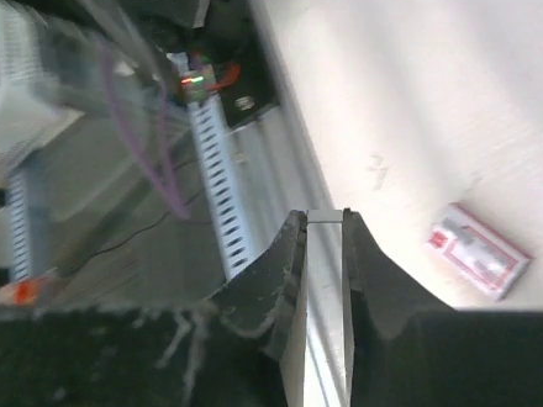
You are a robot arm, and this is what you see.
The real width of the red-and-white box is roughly 1.5 in.
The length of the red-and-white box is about 2.6 in.
